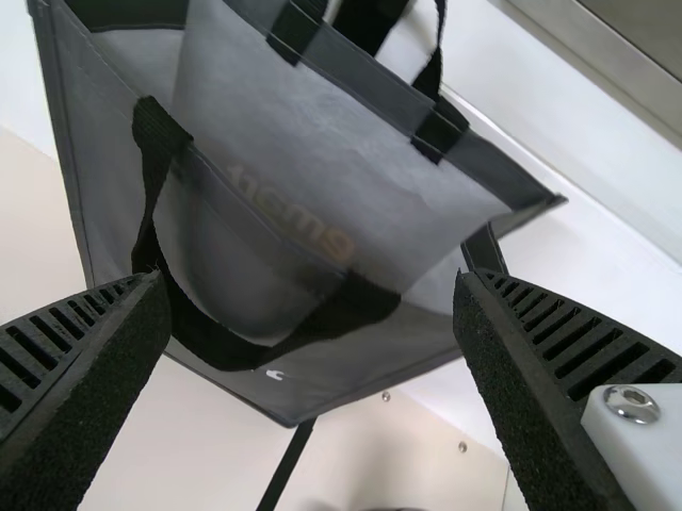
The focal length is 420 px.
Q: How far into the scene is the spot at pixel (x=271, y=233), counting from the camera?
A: 18.5 centimetres
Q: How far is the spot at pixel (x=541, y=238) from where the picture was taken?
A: 34.0 centimetres
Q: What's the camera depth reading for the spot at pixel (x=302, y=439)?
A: 52.6 centimetres
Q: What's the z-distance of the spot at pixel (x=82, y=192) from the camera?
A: 29.1 centimetres
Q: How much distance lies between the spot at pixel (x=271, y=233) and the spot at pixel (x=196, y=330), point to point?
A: 12.4 centimetres
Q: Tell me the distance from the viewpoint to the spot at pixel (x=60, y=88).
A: 22.2 centimetres
